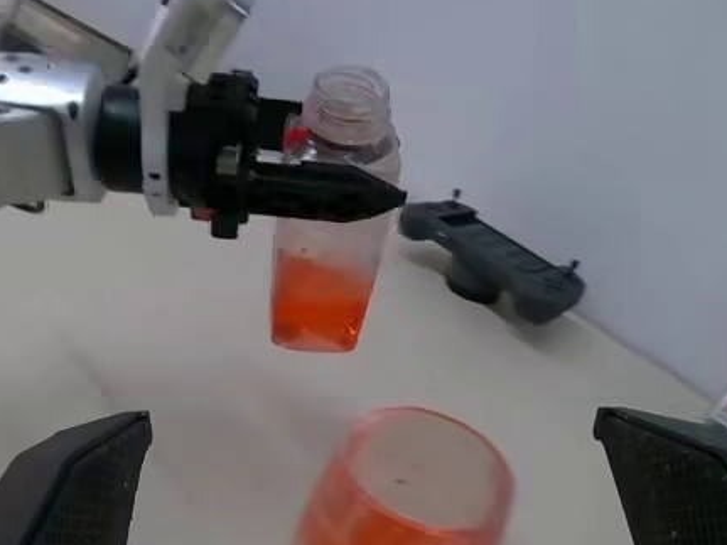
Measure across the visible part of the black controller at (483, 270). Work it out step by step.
Real size: about 7.9 cm
Endpoints: (469, 299), (502, 234)
Size in pixels = sqrt((502 - 469)^2 + (299 - 234)^2) = 73 px
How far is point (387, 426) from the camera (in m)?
0.218
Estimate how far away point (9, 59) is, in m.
0.286
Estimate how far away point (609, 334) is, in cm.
69.3
